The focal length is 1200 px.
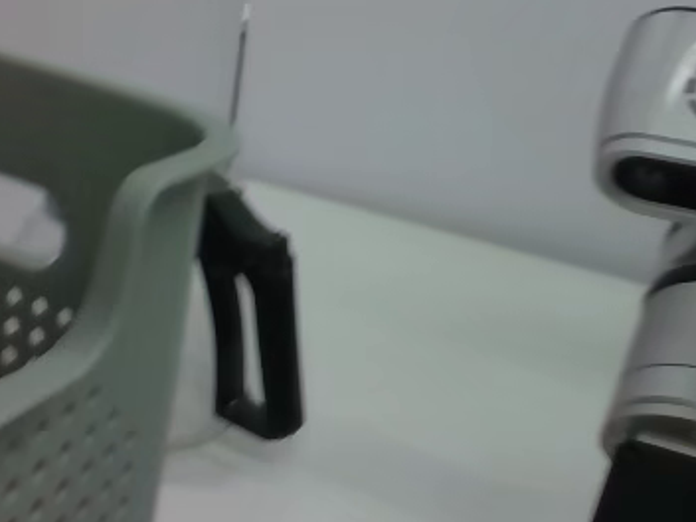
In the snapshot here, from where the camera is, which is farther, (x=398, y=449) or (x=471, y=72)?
(x=471, y=72)

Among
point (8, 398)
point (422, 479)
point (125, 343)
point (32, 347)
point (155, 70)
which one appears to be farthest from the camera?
point (155, 70)

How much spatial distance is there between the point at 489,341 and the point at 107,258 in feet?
1.507

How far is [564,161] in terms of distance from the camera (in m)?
0.869

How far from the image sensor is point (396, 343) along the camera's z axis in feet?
2.220

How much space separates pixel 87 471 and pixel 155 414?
33mm

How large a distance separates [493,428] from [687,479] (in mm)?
307

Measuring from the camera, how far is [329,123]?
91.3 centimetres

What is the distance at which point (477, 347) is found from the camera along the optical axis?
68.8 centimetres

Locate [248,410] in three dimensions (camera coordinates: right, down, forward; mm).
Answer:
(-43, 65, 522)

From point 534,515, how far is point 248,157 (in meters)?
0.485

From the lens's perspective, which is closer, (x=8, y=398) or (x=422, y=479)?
(x=8, y=398)

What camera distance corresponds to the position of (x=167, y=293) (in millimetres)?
295

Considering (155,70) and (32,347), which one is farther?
(155,70)

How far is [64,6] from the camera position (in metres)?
0.685

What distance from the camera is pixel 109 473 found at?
0.299m

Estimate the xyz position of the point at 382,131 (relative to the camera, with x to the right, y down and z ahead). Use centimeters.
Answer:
(2.6, -9.7, 90.3)

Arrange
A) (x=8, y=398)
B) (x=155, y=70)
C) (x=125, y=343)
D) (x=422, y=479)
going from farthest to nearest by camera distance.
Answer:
(x=155, y=70), (x=422, y=479), (x=125, y=343), (x=8, y=398)

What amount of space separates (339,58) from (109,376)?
0.642 m

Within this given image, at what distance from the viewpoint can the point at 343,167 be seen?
3.021 ft

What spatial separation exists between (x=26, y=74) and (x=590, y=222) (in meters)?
0.589

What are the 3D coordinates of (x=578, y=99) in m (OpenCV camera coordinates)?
(0.163, -0.114, 0.853)

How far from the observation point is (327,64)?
90.0cm
